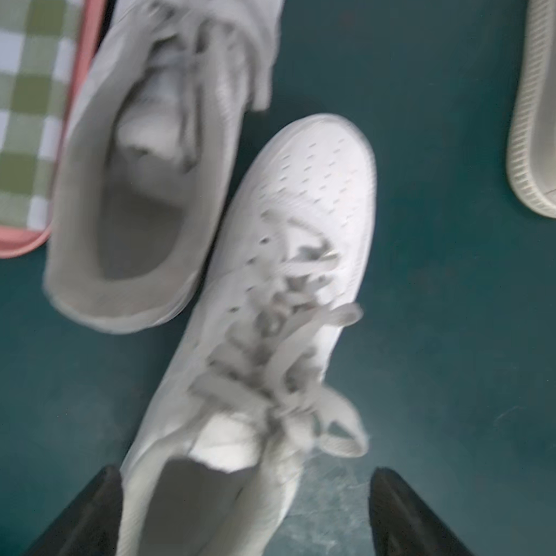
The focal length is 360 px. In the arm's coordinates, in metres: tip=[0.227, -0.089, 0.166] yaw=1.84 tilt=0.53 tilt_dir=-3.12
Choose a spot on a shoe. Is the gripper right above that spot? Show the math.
Shoe: at (182, 69)
Where the gripper would land: (229, 423)
Error right in the image ~ -0.021 m
Error up in the image ~ 0.152 m
Image right, in the arm's axes = (cos(yaw), sin(yaw)) = (cos(1.84), sin(1.84)) = (-0.266, 0.964)
Image up, in the arm's axes = (-sin(yaw), cos(yaw)) = (-0.964, -0.266)
Move = error right * image right + error up * image up = -0.021 * (-0.266, 0.964) + 0.152 * (-0.964, -0.266) = (-0.141, -0.061) m
Target = tip + move = (0.227, -0.089) + (-0.141, -0.061) = (0.086, -0.150) m
Length of the move = sqrt((-0.141)**2 + (-0.061)**2) = 0.154 m
Lined up (within 0.02 m)? 0.154 >= 0.02, so no
